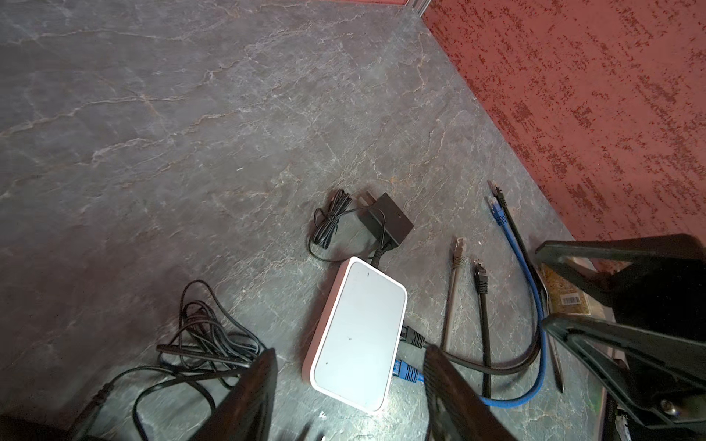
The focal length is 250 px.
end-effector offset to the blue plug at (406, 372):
53 mm to the right; 130 mm down; 82 mm forward
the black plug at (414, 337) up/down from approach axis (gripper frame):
131 mm down
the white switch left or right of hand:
right
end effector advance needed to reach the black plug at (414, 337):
117 mm
